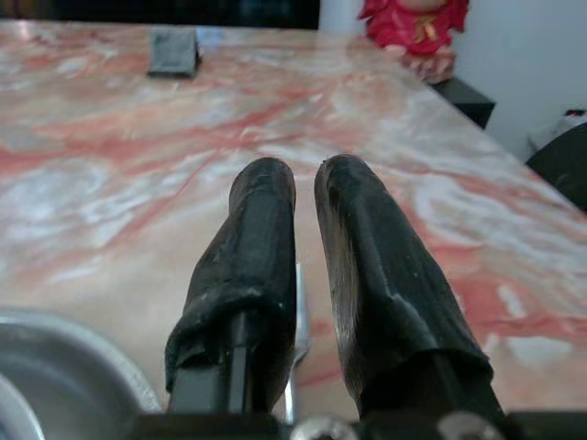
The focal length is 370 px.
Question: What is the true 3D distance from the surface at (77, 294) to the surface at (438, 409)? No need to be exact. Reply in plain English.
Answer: They're about 8 in apart.

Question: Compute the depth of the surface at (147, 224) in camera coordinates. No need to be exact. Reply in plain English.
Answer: The surface at (147, 224) sits about 10 in away.

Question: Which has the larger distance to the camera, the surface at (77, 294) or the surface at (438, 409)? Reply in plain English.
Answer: It's the surface at (77, 294).

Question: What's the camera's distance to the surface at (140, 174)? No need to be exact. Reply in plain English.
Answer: 12 in from the camera.

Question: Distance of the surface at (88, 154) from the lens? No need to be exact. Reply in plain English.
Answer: 13 in from the camera.

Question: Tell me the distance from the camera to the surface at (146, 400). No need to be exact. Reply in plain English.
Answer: Maybe 5 in.

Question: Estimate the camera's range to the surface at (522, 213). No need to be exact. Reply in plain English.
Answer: I'd estimate 12 in.

